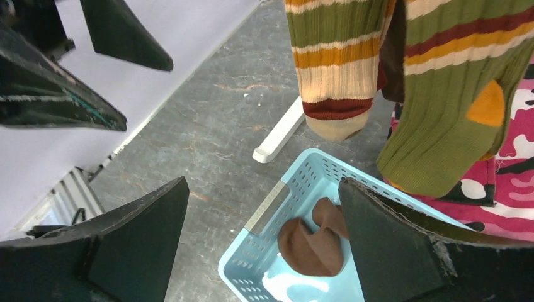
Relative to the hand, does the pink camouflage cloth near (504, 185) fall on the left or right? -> Right, I think.
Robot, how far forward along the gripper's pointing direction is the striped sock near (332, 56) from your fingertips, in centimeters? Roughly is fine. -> 11 centimeters along the approach axis.
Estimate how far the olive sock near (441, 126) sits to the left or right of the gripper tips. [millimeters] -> Close to 143 millimeters to the right.
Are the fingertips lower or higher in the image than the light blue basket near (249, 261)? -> The fingertips are higher in the image.
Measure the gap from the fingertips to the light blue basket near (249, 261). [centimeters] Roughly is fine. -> About 27 centimeters from the light blue basket near (249, 261).
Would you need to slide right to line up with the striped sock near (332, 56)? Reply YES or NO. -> YES
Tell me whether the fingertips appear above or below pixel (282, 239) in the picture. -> The fingertips appear above pixel (282, 239) in the picture.
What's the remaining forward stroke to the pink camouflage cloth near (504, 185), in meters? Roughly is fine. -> 0.09 meters ahead.
